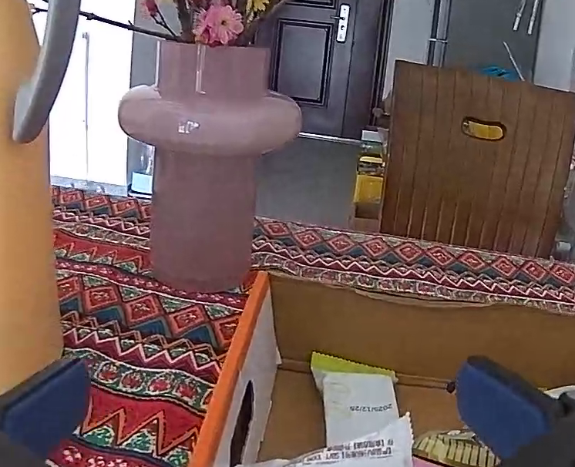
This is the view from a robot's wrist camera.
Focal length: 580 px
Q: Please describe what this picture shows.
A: The picture shows a pinkish vase holding flowers on a patterned tablecloth, beside an open cardboard box containing packaged items, with a brown chair back and a dark door behind them.
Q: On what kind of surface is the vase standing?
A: The vase is standing on a surface covered with a colourful, geometrically patterned cloth.
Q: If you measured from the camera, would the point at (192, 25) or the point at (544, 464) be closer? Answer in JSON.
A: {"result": "point at (544, 464)"}
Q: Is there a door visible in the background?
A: Yes, there is.
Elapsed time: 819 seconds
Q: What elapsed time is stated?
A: 819 seconds
